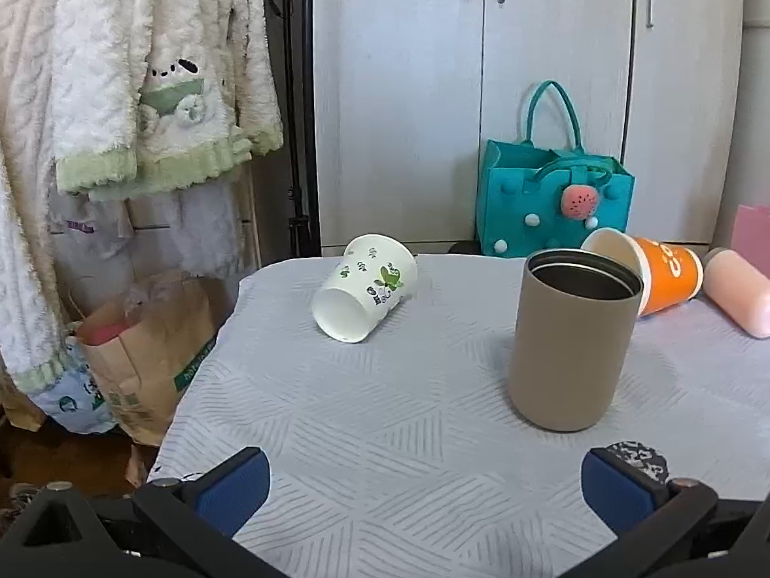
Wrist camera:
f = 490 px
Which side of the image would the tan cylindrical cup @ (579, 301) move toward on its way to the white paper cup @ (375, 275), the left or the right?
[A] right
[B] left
B
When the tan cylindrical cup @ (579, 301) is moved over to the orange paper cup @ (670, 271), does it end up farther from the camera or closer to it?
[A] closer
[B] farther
B
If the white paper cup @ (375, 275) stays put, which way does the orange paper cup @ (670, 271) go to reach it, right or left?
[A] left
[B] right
A
